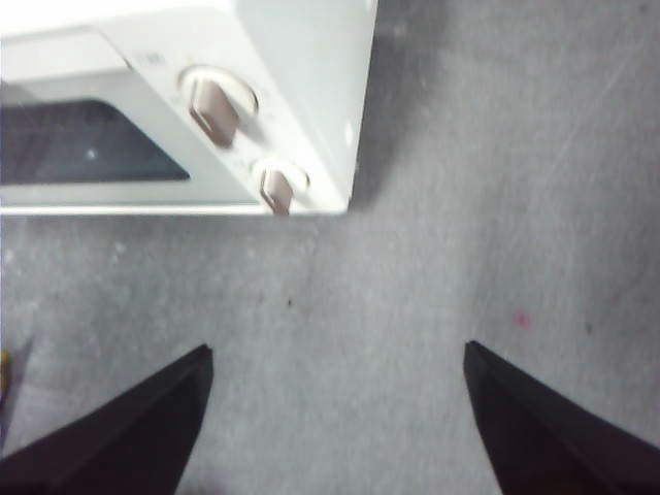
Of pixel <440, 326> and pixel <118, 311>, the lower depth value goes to pixel <440, 326>.
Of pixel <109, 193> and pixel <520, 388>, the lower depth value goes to pixel <520, 388>.
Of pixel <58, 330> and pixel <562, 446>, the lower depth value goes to pixel <562, 446>.
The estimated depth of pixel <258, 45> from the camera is 0.192 m.
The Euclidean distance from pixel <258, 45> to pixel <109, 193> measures 0.231 m.
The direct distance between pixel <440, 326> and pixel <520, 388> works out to 0.217 m.
